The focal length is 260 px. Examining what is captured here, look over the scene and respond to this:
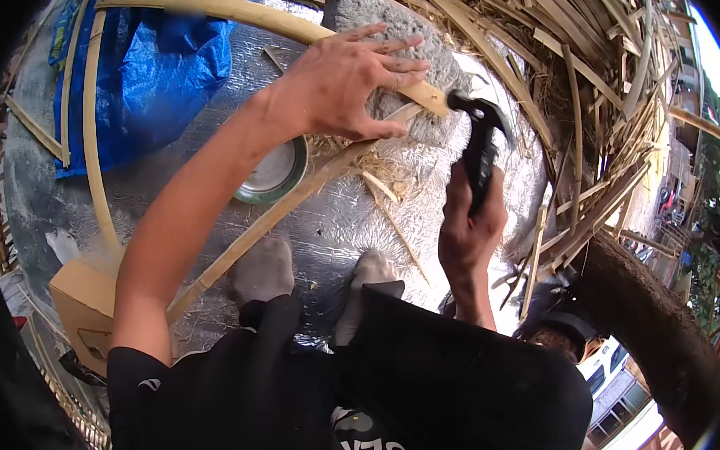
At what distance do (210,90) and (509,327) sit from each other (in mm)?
1057

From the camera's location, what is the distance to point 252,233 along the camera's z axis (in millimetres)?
262

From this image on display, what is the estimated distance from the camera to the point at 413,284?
1.634 feet

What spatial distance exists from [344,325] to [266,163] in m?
0.305

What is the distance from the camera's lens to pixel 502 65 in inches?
14.57

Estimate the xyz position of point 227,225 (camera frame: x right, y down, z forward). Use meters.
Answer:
(-0.202, -0.001, 0.355)

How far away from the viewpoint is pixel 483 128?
186mm

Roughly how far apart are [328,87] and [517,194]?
1.594ft

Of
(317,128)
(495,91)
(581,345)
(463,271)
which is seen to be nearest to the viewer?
(317,128)

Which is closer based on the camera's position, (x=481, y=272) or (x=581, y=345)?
(x=481, y=272)

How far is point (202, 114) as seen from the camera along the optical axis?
288 millimetres

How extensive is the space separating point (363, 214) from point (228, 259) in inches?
8.74

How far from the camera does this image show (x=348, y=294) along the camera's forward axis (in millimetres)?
458

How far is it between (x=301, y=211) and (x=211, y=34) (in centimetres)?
27.7

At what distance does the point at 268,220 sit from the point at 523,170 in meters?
0.523

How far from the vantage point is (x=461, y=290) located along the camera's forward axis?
0.260 m

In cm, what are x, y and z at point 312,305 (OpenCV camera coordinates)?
(-8.7, 14.8, 45.1)

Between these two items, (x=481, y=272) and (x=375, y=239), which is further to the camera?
(x=375, y=239)

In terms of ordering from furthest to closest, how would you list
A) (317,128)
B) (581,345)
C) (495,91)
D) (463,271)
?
(581,345) → (495,91) → (463,271) → (317,128)

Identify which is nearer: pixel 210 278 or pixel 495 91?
pixel 210 278

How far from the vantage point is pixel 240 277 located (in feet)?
1.235

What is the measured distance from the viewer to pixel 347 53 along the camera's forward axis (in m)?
0.192

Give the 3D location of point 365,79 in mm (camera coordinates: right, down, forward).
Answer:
(4, -127, 198)
